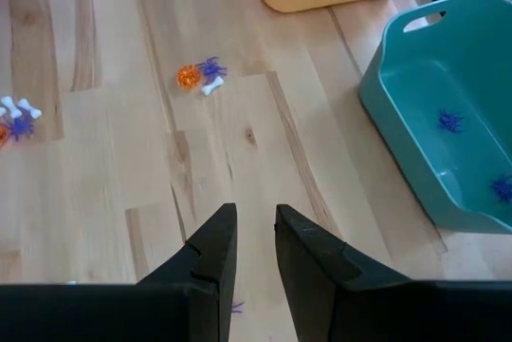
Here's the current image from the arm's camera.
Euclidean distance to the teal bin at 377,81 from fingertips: 226 millimetres
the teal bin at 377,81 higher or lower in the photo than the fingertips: higher
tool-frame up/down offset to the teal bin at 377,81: up by 34 millimetres
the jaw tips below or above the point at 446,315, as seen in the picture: above
